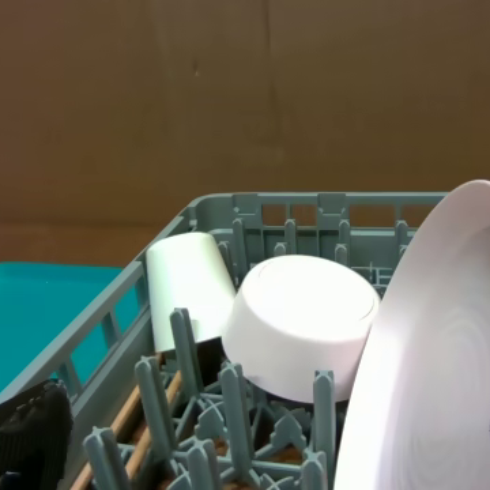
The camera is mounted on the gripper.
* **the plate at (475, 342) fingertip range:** 0.150 meters
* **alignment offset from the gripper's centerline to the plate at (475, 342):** right by 0.093 meters / down by 0.060 meters
